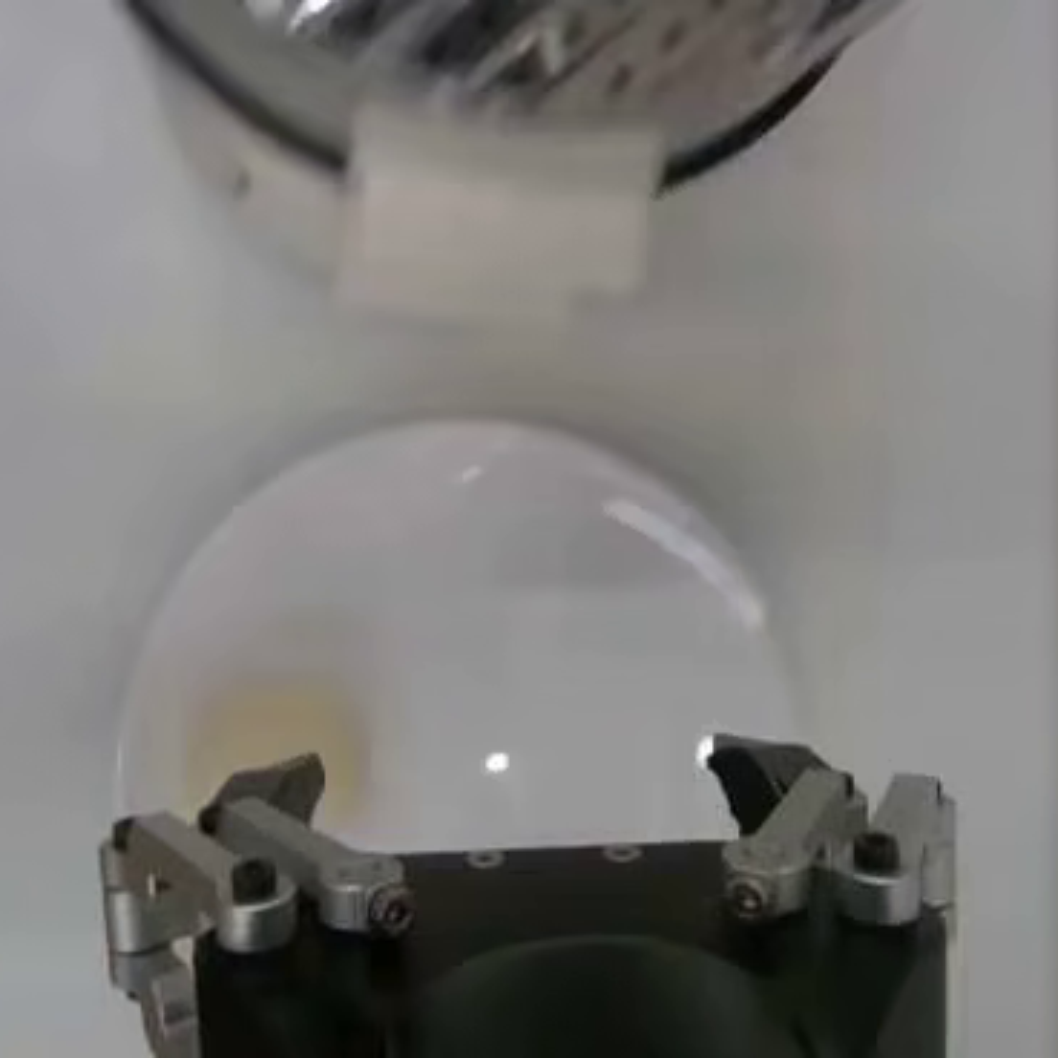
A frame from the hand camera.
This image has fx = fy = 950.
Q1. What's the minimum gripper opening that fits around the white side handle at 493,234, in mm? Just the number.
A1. 55

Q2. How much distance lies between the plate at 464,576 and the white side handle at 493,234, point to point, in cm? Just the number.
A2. 21.4

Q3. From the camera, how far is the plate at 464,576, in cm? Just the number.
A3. 46.4

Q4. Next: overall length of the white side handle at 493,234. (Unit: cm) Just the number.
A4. 9.2

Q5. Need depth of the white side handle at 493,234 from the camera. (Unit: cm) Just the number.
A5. 27.8

